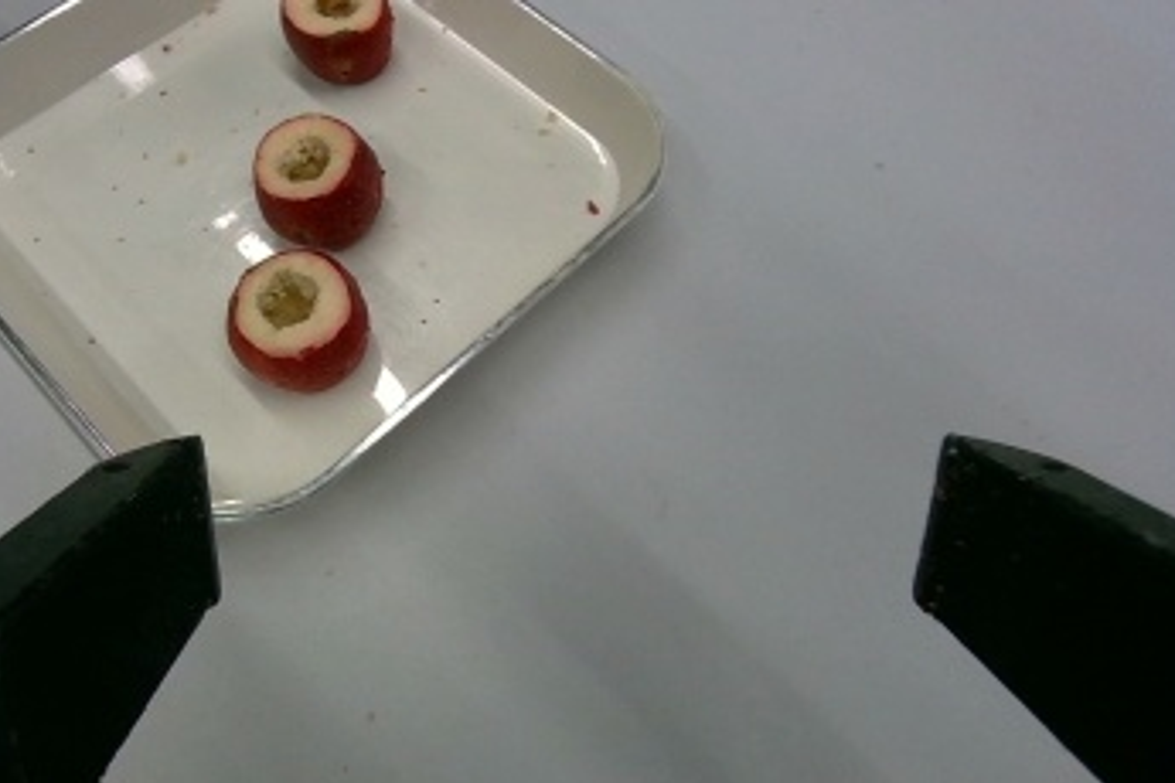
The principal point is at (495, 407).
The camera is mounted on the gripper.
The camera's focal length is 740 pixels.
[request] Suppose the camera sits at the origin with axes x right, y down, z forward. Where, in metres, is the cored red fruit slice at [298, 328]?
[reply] (-0.041, -0.017, 0.155)
